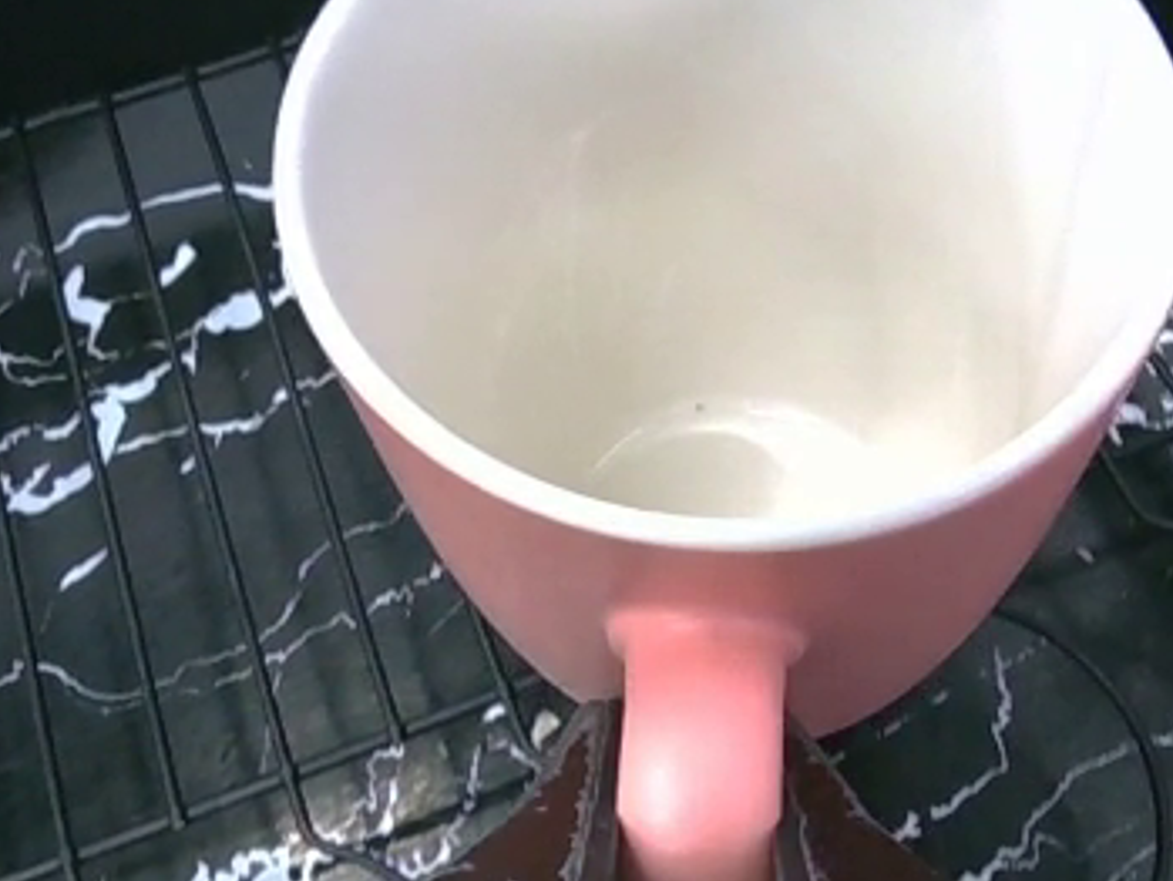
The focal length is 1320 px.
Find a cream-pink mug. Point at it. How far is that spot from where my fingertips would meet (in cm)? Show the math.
Where the fingertips would meet: at (693, 737), depth ≈ 14.9 cm
Cream-pink mug: at (731, 250), depth ≈ 16.8 cm
Ahead = object depth - fingertip depth = 16.8 - 14.9 = 1.9 cm
Right of the fingertips ≈ 0.5 cm
Down from the fingertips ≈ -6.0 cm
Distance = sqrt(ahead^2 + right^2 + down^2) = sqrt(1.9^2 + 0.5^2 + (-6.0)^2) = 6.3 cm
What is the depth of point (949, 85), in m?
0.14
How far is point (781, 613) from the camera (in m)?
0.11
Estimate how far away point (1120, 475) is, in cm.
24.4
